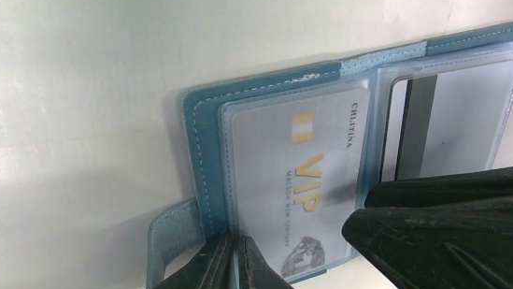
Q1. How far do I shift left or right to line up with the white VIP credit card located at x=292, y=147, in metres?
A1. right: 0.022m

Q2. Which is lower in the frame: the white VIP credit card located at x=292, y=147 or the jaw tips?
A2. the jaw tips

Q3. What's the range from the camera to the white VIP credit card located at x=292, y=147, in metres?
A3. 0.130m

